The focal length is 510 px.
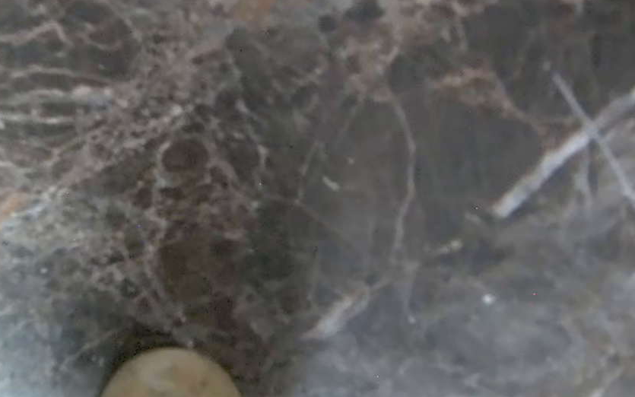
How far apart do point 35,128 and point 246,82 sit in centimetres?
3.9

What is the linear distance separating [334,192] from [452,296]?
0.03m

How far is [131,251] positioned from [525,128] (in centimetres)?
7.5

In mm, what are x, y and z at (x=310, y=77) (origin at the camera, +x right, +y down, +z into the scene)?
(-2, -21, 95)

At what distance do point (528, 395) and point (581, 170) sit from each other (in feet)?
0.14

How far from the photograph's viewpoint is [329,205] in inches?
3.95

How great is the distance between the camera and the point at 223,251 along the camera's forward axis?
9.6 centimetres

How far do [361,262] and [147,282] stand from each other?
40 mm

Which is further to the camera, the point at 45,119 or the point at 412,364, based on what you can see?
the point at 412,364

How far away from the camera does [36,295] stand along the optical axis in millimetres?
87

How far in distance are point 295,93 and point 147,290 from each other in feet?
0.14

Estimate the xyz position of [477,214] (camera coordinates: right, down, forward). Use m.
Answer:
(0.028, 0.002, 0.109)

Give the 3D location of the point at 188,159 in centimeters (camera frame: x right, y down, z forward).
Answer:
(-2.4, -0.7, 9.1)

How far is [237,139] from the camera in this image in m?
0.09

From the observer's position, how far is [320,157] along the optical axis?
98 millimetres

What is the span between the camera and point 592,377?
0.12 meters

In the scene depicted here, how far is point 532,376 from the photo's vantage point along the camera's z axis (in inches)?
4.65

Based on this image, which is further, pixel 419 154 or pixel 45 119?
pixel 419 154

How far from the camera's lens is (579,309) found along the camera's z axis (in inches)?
4.65

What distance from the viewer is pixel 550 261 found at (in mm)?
115
